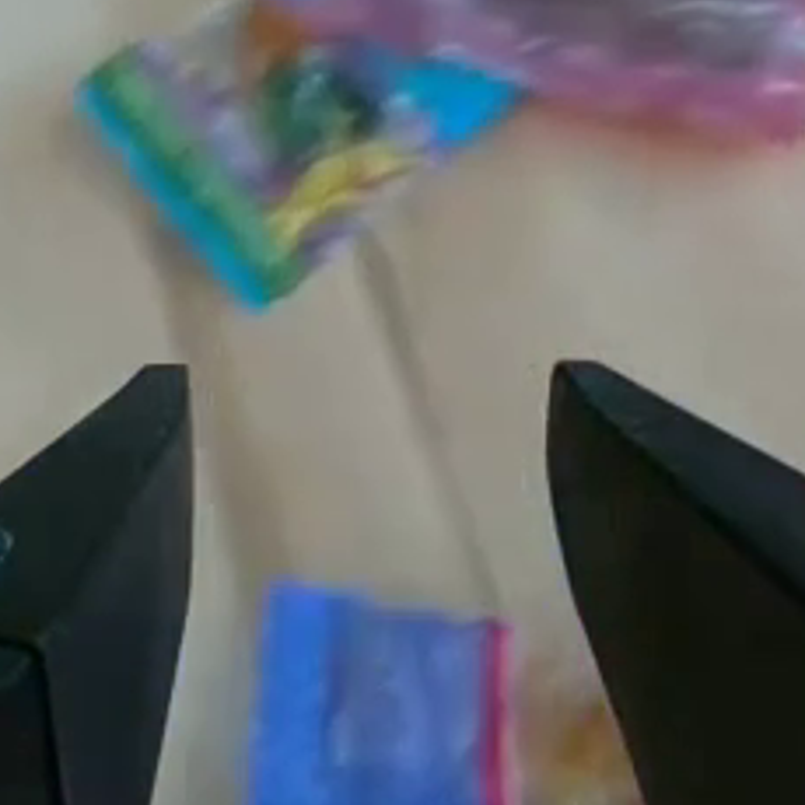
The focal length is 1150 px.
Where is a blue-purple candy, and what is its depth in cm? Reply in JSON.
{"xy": [369, 729], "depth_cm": 19.6}
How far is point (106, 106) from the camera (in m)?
0.263
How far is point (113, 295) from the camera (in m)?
0.249
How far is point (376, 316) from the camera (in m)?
0.239
